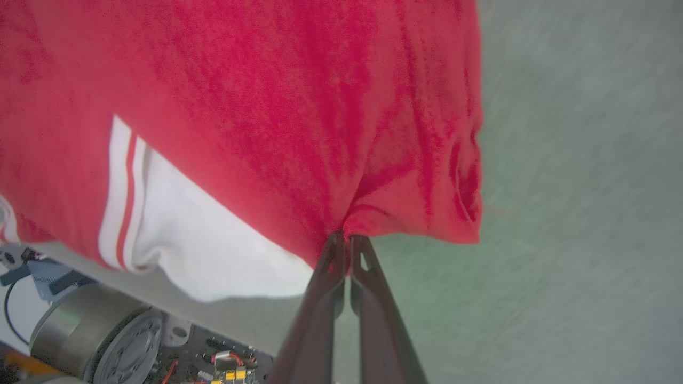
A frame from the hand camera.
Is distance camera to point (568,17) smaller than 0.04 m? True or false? False.
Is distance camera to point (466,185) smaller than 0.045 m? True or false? False.
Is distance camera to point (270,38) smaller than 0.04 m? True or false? False.
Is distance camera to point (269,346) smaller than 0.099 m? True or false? False.
